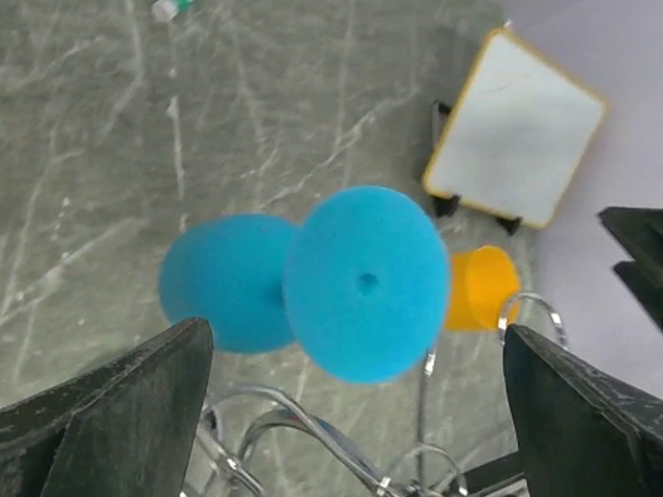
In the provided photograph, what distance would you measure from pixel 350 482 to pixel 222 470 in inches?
6.43

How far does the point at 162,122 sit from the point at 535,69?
46.9cm

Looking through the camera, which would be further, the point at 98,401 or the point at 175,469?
the point at 175,469

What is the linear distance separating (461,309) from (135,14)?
0.41 m

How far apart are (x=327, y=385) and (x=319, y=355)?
0.42 m

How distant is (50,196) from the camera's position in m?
0.47

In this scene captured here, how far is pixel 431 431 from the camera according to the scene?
70.7 centimetres

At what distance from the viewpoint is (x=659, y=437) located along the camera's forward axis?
7.3cm

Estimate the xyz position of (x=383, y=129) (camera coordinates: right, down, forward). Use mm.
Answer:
(67, -149, 737)

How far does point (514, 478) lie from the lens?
792mm

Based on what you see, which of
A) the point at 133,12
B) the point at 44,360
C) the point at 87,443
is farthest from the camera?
the point at 133,12

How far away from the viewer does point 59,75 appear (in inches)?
19.46

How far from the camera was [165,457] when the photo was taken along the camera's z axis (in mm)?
115

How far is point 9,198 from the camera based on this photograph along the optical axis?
0.46 meters

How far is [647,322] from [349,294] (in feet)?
2.49

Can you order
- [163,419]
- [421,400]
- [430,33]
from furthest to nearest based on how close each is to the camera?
1. [430,33]
2. [421,400]
3. [163,419]

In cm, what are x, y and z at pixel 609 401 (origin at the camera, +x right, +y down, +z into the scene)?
(4.3, 2.4, 8.8)

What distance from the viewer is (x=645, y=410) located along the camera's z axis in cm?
8.4

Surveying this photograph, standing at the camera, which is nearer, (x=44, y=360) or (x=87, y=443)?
(x=87, y=443)

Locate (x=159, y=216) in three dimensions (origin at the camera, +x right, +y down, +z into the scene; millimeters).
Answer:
(-153, -29, 531)

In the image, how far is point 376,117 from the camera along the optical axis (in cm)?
73.2

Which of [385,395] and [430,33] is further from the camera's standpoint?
[430,33]

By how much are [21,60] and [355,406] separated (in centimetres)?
45.2
